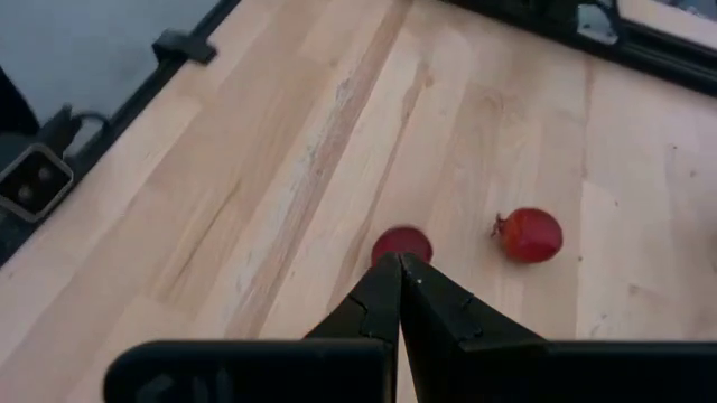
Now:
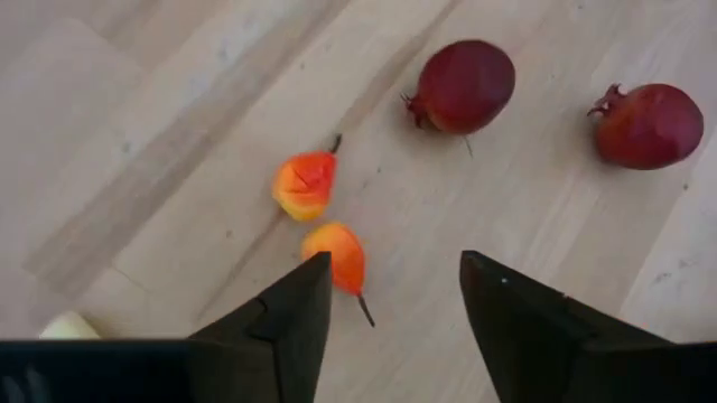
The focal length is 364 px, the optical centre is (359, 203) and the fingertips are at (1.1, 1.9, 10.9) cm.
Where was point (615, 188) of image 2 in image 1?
[530, 277]
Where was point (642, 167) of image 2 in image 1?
[538, 261]
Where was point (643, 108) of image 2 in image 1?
[519, 226]
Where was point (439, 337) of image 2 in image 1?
out of view
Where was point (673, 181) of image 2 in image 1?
[568, 259]
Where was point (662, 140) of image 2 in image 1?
[538, 244]
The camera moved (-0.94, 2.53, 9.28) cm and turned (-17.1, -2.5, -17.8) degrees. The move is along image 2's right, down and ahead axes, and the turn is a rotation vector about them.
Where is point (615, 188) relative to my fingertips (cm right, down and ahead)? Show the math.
Same point in image 1: (530, 277)
Lens distortion: small
Corrected for the turn = (530, 277) rotated by (17.1, 2.5, 17.8) degrees = (529, 220)
Parallax in x = 529 - 615 = -86 px
Pixels from centre = 529 - 359 = 170 px
Depth = (focal length · move right - pixels from centre · move ahead) / parallax = (364 · (-0.94) - 170 · 9.28) / (-86) = (-342.16 - 1577.6) / (-86) = -1919.76 / (-86) = 22.3 cm
Right of the camera ≈ 15.9 cm
Down from the camera ≈ -0.9 cm
Offset = (right, down, depth) - fingertips = (15.9, -0.9, 22.3) - (1.1, 1.9, 10.9) = (14.8, -2.8, 11.4) cm
Would closing now pinch that exact spot? no
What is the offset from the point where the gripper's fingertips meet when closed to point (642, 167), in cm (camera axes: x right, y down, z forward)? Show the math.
Same point in image 1: (538, 261)
Lens distortion: small
Corrected for the turn = (538, 261) rotated by (17.1, 2.5, 17.8) degrees = (544, 208)
Parallax in x = 544 - 642 = -98 px
Pixels from centre = 544 - 359 = 185 px
Depth = (focal length · move right - pixels from centre · move ahead) / parallax = (364 · (-0.94) - 185 · 9.28) / (-98) = (-342.16 - 1716.8) / (-98) = -2058.96 / (-98) = 21.0 cm
Right of the camera ≈ 16.6 cm
Down from the camera ≈ -2.1 cm
Offset = (right, down, depth) - fingertips = (16.6, -2.1, 21.0) - (1.1, 1.9, 10.9) = (15.5, -4.0, 10.1) cm
Would closing now pinch that exact spot? no
